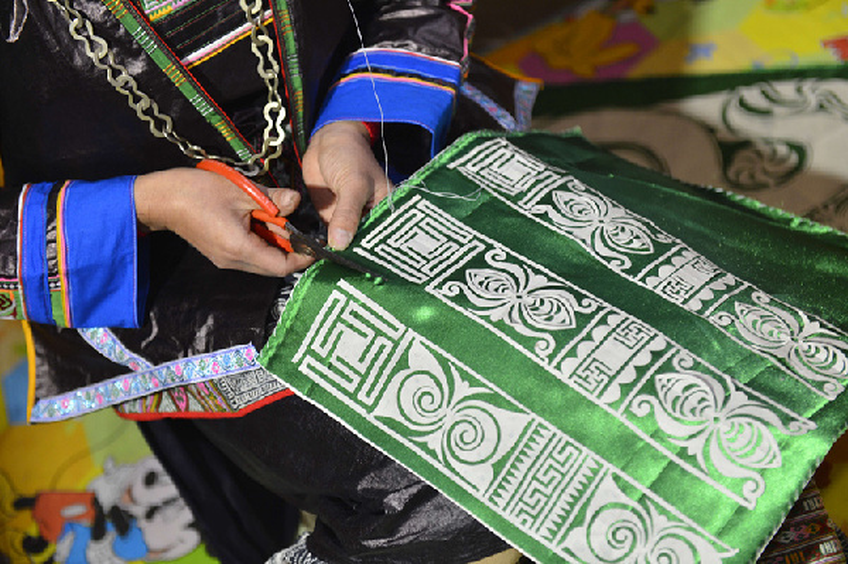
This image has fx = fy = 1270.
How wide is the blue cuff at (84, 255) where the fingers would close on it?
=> 0.118m
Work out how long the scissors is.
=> 0.167m
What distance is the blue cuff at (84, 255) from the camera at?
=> 1.021m
